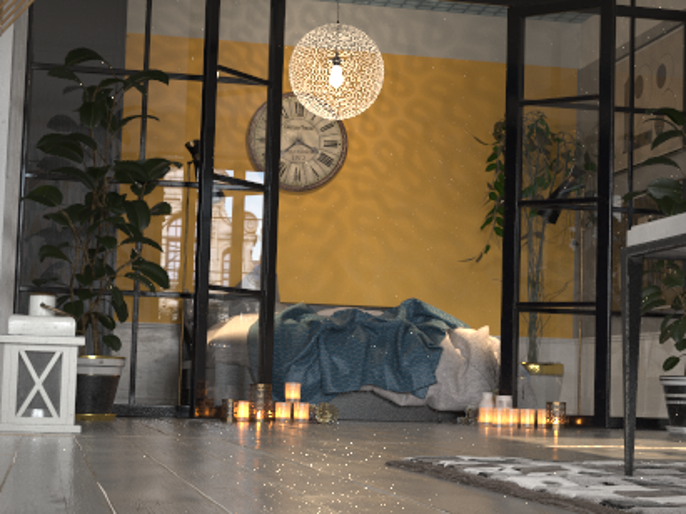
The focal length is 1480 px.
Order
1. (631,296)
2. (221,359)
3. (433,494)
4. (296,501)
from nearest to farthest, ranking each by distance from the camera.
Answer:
(296,501)
(433,494)
(631,296)
(221,359)

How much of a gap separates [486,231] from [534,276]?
2882mm

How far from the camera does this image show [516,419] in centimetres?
772

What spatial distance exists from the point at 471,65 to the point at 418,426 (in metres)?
4.23

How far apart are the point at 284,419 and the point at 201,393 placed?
44 centimetres

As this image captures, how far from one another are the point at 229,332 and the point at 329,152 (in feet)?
11.1

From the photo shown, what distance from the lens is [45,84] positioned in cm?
765

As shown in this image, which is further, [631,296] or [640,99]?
[640,99]

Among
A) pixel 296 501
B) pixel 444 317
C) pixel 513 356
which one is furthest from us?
pixel 444 317

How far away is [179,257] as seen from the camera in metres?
7.71

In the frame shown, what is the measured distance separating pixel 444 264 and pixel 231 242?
3505 millimetres

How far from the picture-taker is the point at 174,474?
2917 millimetres

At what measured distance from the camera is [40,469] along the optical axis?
291cm

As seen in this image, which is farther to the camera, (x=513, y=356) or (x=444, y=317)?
(x=444, y=317)

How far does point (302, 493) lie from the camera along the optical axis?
2.45 m

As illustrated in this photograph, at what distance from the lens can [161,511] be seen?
6.63ft

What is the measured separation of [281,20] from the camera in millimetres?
7885

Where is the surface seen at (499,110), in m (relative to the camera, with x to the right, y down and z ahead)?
(1.16, -1.08, 10.92)

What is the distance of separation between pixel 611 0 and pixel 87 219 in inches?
119

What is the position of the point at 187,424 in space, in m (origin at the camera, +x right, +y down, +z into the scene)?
(-0.68, 0.74, 6.51)

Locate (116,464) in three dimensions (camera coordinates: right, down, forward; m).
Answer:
(-0.49, 0.45, 3.20)

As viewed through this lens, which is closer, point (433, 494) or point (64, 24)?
point (433, 494)

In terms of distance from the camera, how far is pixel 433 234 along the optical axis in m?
10.7
